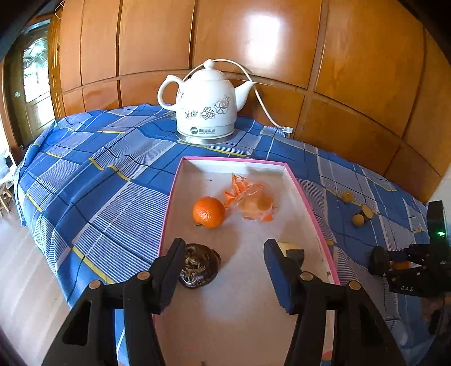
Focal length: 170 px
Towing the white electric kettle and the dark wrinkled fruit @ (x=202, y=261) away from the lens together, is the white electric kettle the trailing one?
no
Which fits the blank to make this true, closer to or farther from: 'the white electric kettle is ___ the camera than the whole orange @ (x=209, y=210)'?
farther from
